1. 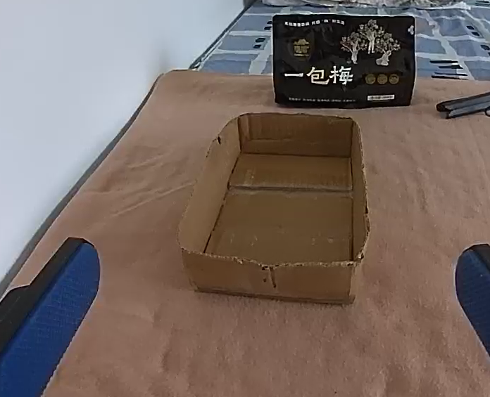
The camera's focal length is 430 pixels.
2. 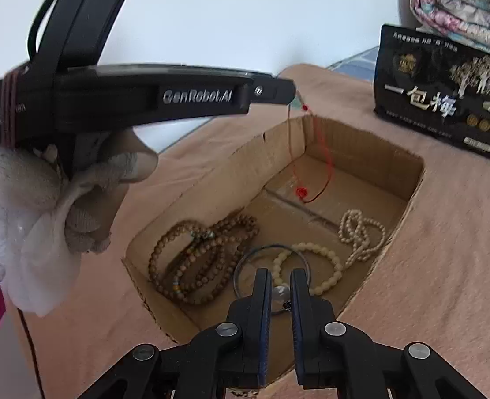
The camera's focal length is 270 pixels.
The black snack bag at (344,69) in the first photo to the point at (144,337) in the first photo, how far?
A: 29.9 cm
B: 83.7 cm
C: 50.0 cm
C

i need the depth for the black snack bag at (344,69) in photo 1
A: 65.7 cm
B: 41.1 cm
A

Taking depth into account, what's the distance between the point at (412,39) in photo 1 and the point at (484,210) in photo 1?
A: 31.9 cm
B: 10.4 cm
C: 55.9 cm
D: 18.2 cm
A

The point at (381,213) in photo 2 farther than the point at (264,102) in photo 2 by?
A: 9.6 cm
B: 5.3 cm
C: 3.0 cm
A

